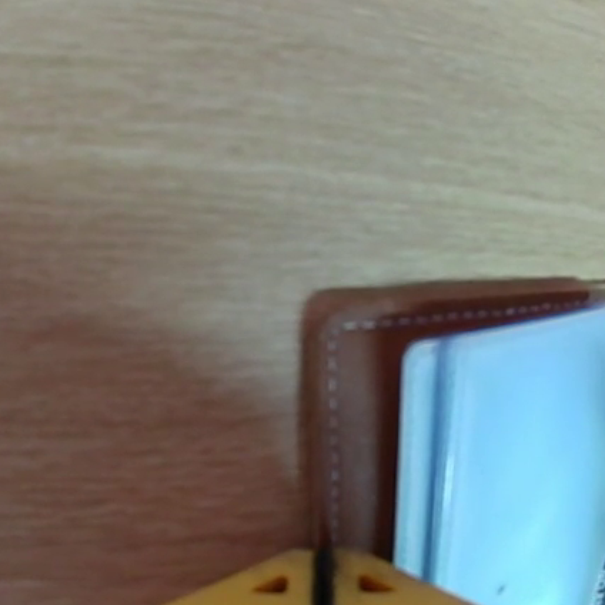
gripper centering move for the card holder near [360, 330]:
Right 0.5 cm; up 3.4 cm
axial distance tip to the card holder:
2.0 cm
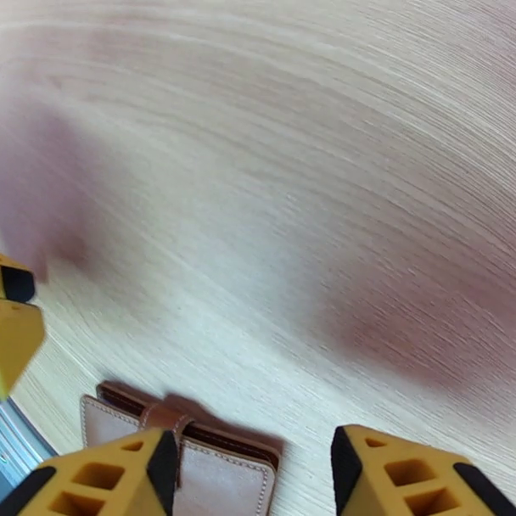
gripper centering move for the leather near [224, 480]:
Left 1.4 cm; down 5.8 cm
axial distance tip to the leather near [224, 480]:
1.9 cm
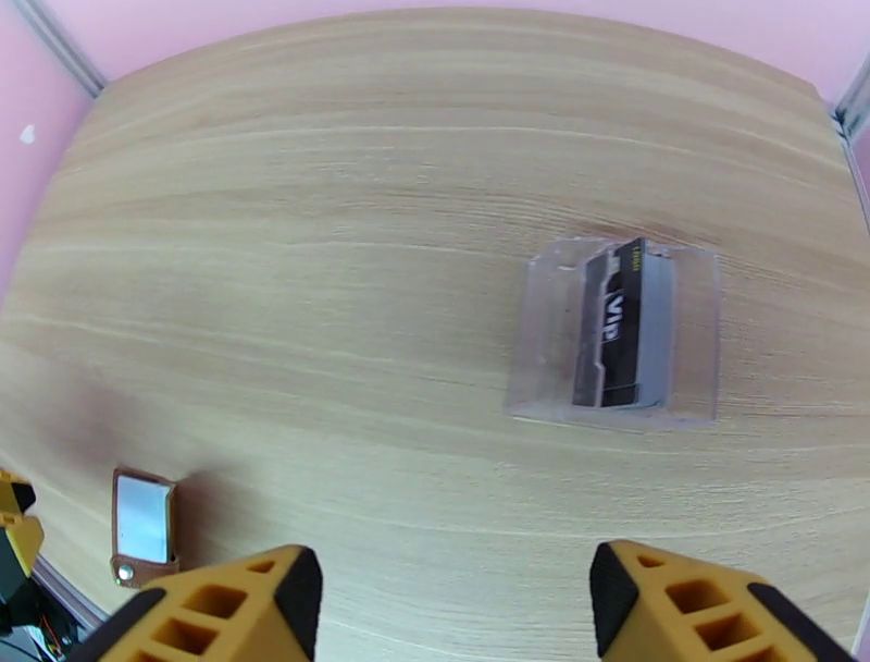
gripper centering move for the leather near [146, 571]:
Left 24.4 cm; down 19.3 cm
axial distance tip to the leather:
9.0 cm
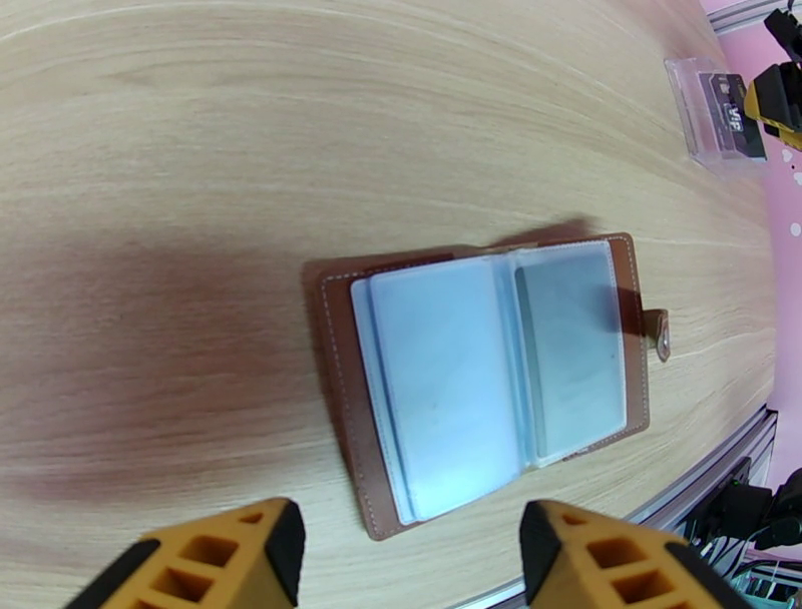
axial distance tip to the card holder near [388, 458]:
4.8 cm
